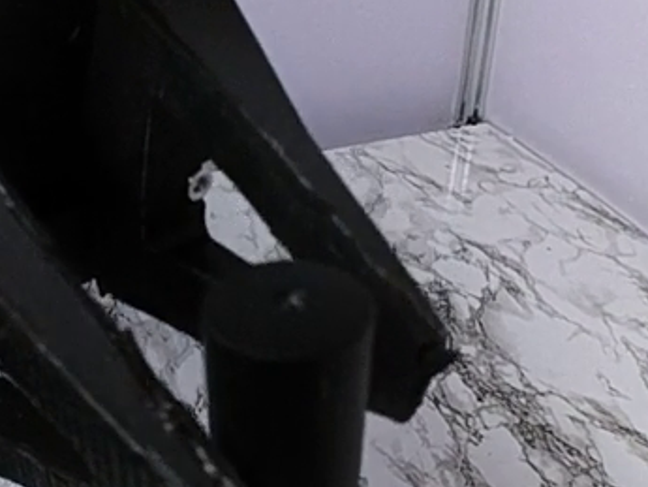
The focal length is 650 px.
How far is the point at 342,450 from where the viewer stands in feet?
0.17

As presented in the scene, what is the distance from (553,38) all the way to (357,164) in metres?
0.30

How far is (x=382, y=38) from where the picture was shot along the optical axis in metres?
0.82

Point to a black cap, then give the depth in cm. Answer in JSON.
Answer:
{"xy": [288, 425], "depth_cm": 5.0}

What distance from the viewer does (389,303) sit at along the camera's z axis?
0.08 m

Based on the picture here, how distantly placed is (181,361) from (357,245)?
16.54 inches

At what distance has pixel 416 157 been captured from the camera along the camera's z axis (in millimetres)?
773

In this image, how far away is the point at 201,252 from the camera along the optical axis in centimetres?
11.8

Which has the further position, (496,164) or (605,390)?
(496,164)

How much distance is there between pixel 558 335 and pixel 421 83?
1.565 ft

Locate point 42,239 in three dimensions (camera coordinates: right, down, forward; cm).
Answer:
(-2.7, 0.0, 5.8)

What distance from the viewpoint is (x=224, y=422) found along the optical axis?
0.175ft

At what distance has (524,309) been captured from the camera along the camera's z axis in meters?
0.55

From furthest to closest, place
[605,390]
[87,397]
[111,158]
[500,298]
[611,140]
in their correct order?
[611,140]
[500,298]
[605,390]
[111,158]
[87,397]

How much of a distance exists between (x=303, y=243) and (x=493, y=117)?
87.8 cm

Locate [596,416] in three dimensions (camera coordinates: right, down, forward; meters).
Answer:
(0.206, 0.129, 0.449)

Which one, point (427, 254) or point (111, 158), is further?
point (427, 254)

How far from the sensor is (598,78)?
71.4cm
